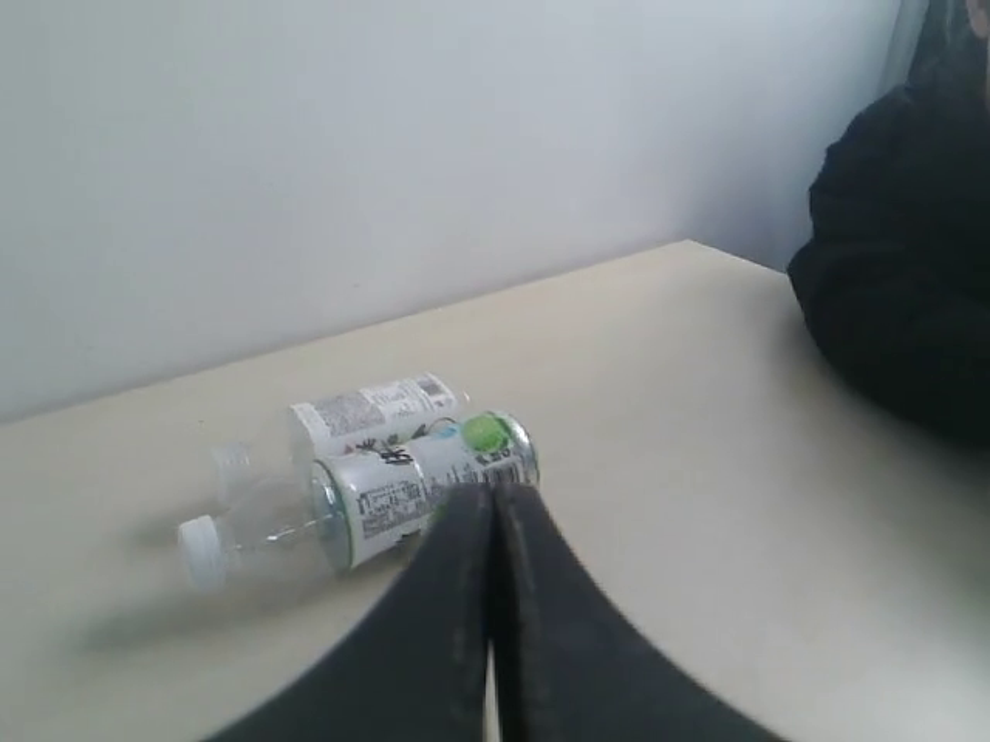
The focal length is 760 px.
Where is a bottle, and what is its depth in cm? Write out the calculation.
Position in the image: (390, 413)
Endpoints: (218, 479), (444, 383)
Size in pixels = sqrt((444 - 218)**2 + (479 - 383)**2) = 246 px
True size ~ 16.9 cm
Depth = focal length * true size / size in pixels = 760 * 16.9 / 246 = 52.2 cm
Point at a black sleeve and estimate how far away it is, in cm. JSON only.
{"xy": [905, 339], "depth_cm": 64.4}
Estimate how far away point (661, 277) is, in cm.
98.1
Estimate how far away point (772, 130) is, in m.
1.152
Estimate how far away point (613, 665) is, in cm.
7.0
